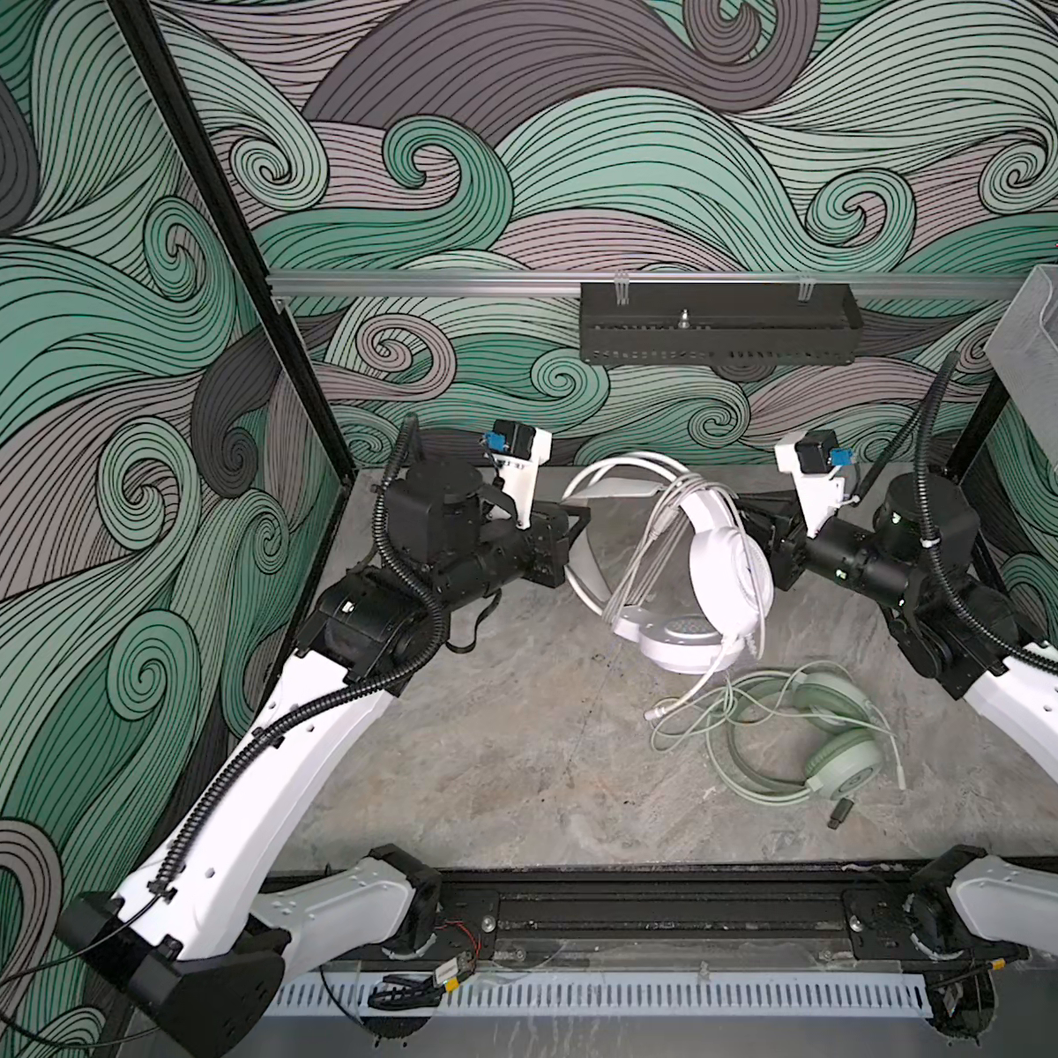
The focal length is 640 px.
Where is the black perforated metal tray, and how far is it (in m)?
(729, 328), 0.977 m
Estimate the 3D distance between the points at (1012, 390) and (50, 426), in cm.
121.0
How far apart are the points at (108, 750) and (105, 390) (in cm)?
39.7
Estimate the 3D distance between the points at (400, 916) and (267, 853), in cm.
28.7
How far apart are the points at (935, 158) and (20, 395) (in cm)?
109.1
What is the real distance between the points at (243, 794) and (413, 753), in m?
0.52
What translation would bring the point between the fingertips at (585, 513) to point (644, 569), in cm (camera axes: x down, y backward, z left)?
5.2, 7.8, -5.9
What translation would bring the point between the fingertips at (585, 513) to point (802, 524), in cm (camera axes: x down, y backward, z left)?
1.1, 8.2, -20.2
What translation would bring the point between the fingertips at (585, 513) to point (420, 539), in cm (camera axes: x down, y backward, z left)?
2.1, 20.2, 10.8
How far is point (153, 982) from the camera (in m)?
0.35
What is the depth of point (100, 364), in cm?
70.3
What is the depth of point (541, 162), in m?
0.87
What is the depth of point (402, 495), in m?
0.46
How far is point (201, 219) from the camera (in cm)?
86.9
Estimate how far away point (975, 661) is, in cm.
48.2
